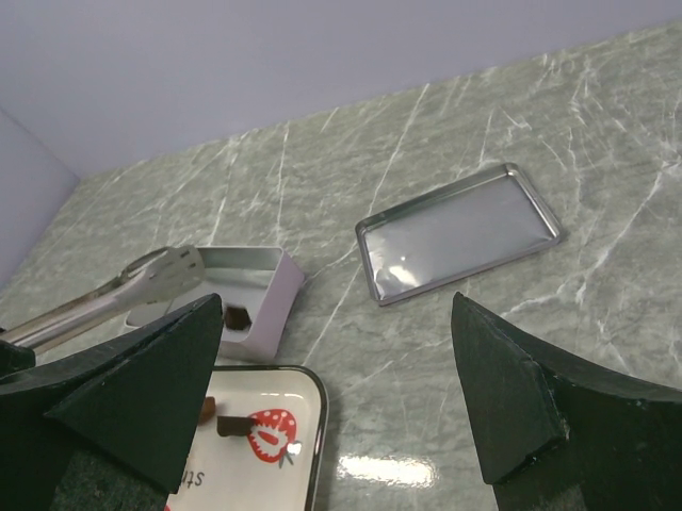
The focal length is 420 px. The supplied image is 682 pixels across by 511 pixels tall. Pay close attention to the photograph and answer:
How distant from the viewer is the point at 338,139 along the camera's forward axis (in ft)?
2.070

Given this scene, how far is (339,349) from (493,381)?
32.0 cm

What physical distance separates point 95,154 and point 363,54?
62.3 centimetres

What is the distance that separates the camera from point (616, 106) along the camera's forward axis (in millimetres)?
463

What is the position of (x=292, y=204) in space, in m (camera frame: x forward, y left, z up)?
(0.578, 0.078, 0.065)

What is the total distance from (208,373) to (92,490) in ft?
0.187

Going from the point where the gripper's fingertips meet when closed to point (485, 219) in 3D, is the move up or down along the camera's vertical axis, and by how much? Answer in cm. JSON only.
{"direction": "up", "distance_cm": 5.3}

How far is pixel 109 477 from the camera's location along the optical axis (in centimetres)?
8.1

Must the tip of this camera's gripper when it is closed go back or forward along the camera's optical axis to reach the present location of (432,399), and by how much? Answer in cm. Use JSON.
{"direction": "forward", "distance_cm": 20.0}

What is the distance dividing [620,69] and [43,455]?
62.3 cm

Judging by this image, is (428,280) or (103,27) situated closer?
(428,280)

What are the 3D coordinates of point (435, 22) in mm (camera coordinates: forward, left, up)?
(565, -118, 313)

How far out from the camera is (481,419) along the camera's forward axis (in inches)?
4.45

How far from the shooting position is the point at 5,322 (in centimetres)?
68.5

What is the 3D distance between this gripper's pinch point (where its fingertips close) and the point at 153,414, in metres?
0.068

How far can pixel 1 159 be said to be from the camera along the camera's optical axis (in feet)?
2.643

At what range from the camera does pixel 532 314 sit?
36.0 centimetres

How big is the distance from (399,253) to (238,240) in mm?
241

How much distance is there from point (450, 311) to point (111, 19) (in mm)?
667

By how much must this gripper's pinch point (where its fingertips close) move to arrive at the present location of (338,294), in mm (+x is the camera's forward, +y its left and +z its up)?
(305, 6, -27)

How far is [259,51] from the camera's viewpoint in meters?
0.640

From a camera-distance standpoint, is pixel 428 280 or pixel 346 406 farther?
pixel 428 280

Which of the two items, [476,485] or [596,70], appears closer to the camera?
[476,485]

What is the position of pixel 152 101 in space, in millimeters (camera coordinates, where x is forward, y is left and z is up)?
(747, 353, 272)

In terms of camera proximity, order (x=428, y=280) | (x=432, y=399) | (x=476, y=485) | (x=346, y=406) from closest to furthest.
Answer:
(x=476, y=485) → (x=432, y=399) → (x=346, y=406) → (x=428, y=280)

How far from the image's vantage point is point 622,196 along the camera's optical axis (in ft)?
1.292

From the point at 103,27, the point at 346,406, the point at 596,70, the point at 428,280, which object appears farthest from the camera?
the point at 103,27
